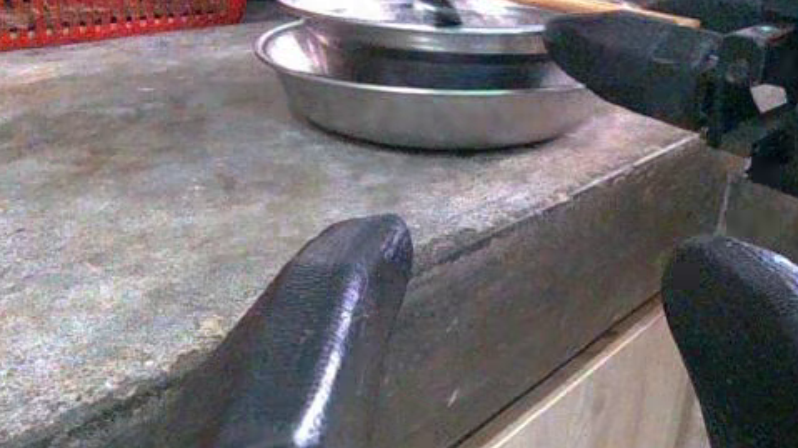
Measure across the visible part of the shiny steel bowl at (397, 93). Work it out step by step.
Real span ~ 12.6 cm
Endpoints: (277, 73), (578, 124)
Span in the image = sqrt((578 - 277)**2 + (124 - 73)**2) = 305 px
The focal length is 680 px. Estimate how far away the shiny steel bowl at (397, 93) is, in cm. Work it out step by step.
Depth = focal length * real span / span in the image = 680 * 12.6 / 305 = 28.1 cm
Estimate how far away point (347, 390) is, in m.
0.067
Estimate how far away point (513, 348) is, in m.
0.250
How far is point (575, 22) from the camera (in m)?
0.216
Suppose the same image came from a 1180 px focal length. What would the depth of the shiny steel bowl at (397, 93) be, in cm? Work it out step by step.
Depth = focal length * real span / span in the image = 1180 * 12.6 / 305 = 48.7 cm
